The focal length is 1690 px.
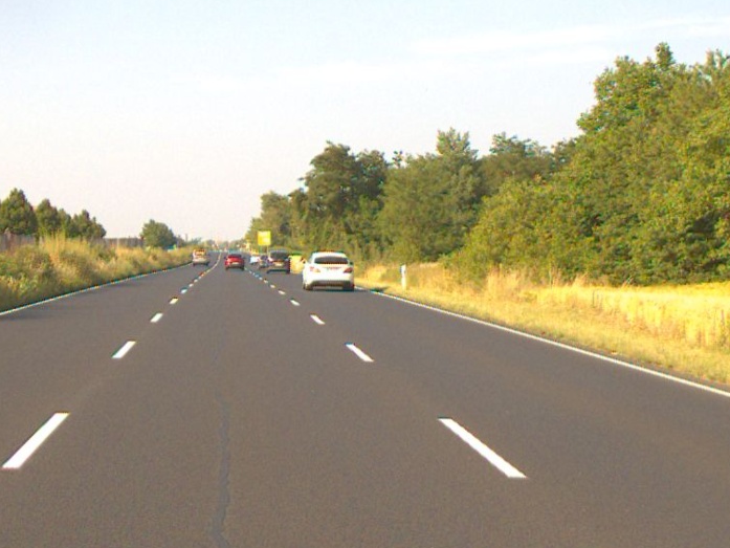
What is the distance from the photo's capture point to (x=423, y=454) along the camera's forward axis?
1255 cm

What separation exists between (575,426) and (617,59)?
66669 millimetres

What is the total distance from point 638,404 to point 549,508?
22.7 feet

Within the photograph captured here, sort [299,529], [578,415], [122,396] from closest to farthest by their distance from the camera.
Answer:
1. [299,529]
2. [578,415]
3. [122,396]

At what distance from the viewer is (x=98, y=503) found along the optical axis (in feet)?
32.9

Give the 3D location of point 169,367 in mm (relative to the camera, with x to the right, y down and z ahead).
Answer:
(-2484, 1120, 21284)

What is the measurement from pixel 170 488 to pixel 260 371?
9.94 meters

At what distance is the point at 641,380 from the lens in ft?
66.7

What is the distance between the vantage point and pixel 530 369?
872 inches

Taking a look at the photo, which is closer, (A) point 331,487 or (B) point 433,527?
(B) point 433,527

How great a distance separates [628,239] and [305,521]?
62.3 meters

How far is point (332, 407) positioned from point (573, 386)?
13.1 feet

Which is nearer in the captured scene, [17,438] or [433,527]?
[433,527]

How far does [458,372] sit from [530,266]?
43.8 m

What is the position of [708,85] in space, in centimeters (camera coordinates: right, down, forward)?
(1416, -743, 7075)

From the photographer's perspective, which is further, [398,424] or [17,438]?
[398,424]

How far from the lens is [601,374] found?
69.9ft

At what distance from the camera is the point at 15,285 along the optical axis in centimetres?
4453

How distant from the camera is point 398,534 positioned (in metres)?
9.17

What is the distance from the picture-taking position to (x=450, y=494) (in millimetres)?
10660

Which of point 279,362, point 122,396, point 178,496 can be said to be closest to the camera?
point 178,496

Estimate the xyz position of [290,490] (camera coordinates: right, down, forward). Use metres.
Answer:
(-0.47, 1.30, 10.70)

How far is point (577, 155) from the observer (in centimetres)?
8056
